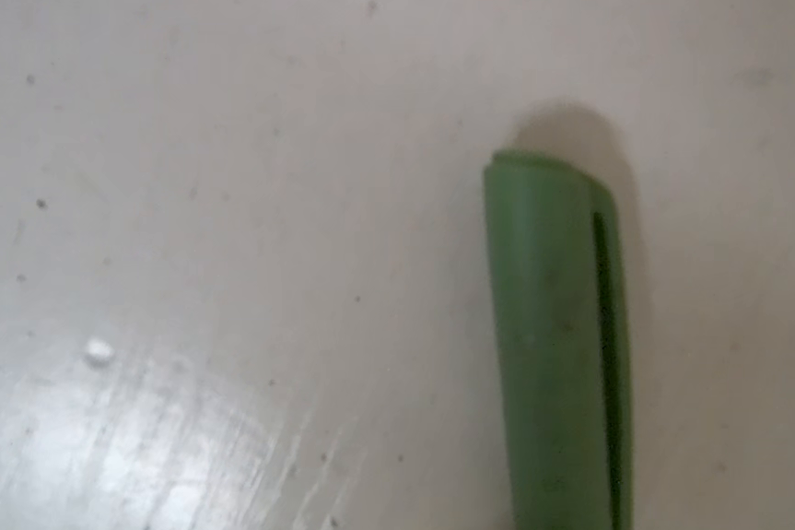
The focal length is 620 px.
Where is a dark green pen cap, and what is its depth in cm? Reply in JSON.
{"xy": [548, 209], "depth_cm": 7.4}
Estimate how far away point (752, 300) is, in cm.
8.6
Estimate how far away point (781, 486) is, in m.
0.093
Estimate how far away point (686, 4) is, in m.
0.076
